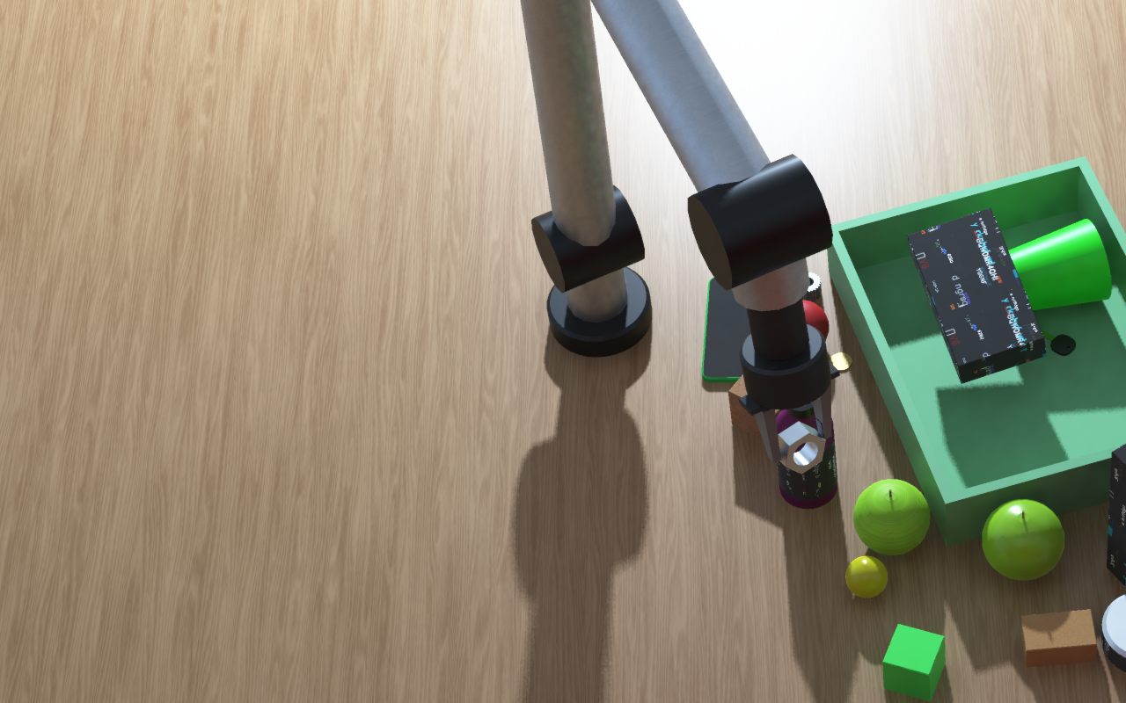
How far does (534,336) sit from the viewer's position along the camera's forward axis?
3282 millimetres

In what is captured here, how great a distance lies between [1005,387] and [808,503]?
25.9 centimetres

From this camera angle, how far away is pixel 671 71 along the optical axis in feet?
8.332

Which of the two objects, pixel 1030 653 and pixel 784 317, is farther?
pixel 1030 653

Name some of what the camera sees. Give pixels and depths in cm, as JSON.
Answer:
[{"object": "ball", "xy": [866, 576], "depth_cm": 297.7}, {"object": "cup", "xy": [1064, 267], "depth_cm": 315.2}]

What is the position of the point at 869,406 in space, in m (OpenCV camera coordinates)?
(0.329, 0.059, 3.164)

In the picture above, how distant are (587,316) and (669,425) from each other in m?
0.158

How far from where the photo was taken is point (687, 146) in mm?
2524

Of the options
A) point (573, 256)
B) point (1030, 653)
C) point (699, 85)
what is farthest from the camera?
point (573, 256)

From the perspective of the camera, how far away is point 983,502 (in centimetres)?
299.3

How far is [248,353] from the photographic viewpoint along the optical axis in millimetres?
3314

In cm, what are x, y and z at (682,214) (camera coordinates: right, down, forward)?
(13.6, -15.6, 337.2)

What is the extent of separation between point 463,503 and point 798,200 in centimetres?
79.0

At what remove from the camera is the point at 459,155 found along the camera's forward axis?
3473 millimetres

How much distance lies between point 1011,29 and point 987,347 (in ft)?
1.893

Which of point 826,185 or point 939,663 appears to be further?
point 826,185

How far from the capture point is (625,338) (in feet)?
10.611

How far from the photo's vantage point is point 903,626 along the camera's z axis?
9.586ft
